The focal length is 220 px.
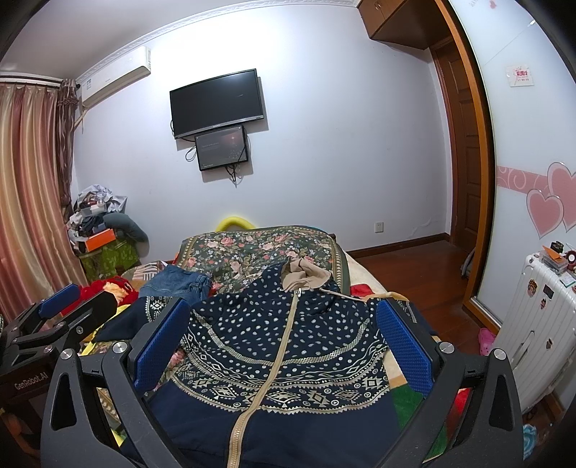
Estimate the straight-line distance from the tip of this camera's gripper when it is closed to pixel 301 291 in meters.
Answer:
0.479

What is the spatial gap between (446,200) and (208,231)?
2.291m

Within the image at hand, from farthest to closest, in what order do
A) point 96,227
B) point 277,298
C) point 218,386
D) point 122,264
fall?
1. point 122,264
2. point 96,227
3. point 277,298
4. point 218,386

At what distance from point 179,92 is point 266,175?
3.290ft

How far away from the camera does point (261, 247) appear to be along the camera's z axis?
3.275 ft

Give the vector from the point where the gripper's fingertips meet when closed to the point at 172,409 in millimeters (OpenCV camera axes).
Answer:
(-169, 226, 109)

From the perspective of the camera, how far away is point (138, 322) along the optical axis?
490mm

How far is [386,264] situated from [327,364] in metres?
1.552

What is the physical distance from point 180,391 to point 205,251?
27.56 inches

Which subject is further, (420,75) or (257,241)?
(420,75)

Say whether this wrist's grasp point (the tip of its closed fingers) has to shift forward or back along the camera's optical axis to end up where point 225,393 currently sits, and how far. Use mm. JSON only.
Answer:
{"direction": "forward", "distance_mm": 150}

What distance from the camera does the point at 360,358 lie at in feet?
1.218

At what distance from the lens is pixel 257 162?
1628 millimetres

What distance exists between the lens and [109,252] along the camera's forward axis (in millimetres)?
1389

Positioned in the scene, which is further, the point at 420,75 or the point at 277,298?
the point at 420,75

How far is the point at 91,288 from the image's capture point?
2.253 feet

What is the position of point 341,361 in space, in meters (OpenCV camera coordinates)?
(0.115, 0.238, 0.376)

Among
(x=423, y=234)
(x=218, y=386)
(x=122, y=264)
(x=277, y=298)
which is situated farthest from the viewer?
(x=423, y=234)

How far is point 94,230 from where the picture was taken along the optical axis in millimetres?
1275

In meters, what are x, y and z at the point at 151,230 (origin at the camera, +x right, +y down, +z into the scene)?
(-1.171, -0.073, 1.769)

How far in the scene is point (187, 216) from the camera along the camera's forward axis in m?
1.745

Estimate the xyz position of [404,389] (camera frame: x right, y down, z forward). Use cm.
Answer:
(20.1, 24.6, 26.4)

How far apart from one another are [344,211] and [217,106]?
1.303 meters

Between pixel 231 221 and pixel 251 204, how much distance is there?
0.688ft

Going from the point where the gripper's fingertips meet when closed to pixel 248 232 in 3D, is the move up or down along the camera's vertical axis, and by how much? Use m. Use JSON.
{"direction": "up", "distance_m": 0.068}

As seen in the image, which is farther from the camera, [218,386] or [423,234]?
[423,234]

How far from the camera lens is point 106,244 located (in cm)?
135.8
